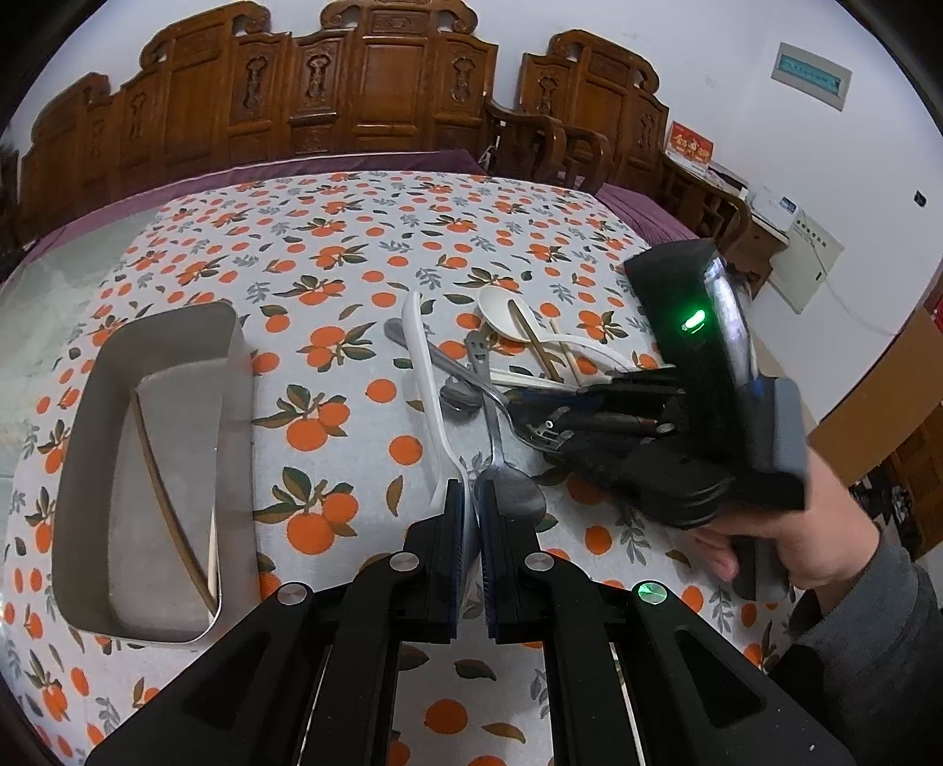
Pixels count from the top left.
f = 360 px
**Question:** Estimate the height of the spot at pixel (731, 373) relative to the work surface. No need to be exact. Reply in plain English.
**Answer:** It's 5 inches up.

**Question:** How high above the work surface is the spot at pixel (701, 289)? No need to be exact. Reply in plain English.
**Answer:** It's 6 inches up.

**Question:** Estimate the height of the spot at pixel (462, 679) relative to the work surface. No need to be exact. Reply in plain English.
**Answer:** It's 0 inches up.

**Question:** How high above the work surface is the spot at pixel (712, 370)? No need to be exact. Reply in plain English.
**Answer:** Its height is 5 inches.

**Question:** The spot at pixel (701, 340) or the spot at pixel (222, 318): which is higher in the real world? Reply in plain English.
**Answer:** The spot at pixel (701, 340) is higher.

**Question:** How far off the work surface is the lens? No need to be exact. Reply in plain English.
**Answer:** It's 8 inches up.

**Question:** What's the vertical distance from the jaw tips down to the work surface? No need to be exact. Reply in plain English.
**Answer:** I'd estimate 3 inches.

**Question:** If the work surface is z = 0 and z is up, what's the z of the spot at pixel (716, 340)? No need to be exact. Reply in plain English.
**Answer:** Its height is 6 inches.

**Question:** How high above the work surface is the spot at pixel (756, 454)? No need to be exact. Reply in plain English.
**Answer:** Its height is 5 inches.

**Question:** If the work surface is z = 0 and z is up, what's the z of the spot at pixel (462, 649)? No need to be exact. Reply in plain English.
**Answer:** It's 0 inches up.

